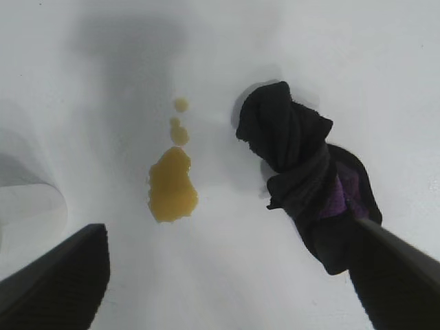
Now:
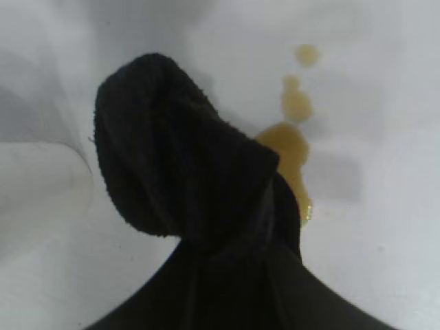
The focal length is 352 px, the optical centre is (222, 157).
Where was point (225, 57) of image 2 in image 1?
[135, 112]
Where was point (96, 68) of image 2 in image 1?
[59, 130]
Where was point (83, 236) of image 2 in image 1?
[63, 241]
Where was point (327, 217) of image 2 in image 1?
[206, 200]
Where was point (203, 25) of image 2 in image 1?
[120, 95]
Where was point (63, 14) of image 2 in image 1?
[35, 100]
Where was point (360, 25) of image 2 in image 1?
[207, 83]
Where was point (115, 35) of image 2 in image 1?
[68, 108]
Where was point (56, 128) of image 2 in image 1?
[37, 172]
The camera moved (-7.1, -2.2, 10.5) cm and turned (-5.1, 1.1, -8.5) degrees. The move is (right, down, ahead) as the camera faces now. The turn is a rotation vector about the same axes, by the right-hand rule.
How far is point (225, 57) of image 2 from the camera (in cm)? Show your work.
In image 1: (135, 112)
Lens distortion: small
Without the rotation = (135, 112) rotated by (5.1, -1.1, 8.5) degrees = (136, 66)
Parallax in x = 136 - 225 = -89 px
Pixels from centre = 136 - 222 = -86 px
Depth = (focal length * move right - pixels from centre * move ahead) / parallax = (352 * (-7.1) - (-86) * 10.5) / (-89) = (-2499.2 - (-903)) / (-89) = -1596.2 / (-89) = 17.9 cm
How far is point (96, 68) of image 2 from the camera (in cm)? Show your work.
In image 1: (59, 130)
Lens distortion: small
Without the rotation = (59, 130) rotated by (5.1, -1.1, 8.5) degrees = (57, 73)
Parallax in x = 57 - 96 = -39 px
Pixels from centre = 57 - 222 = -165 px
Depth = (focal length * move right - pixels from centre * move ahead) / parallax = (352 * (-7.1) - (-165) * 10.5) / (-39) = (-2499.2 - (-1732.5)) / (-39) = -766.7 / (-39) = 19.7 cm
